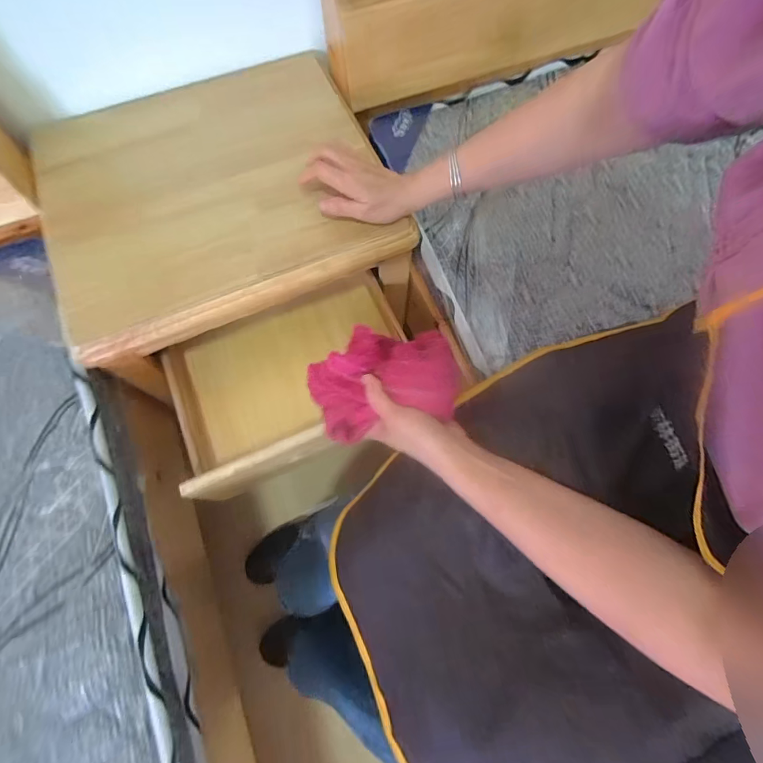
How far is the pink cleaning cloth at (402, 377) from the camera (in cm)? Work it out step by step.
Endpoints: (307, 384), (461, 384)
Real size ≈ 15.4 cm
Apparent size = 461 - 307 = 154 px
Focal length ≈ 400 px
Distance from the camera = focal length * real size / apparent size = 400 * 15.4 / 154 = 40.0 cm
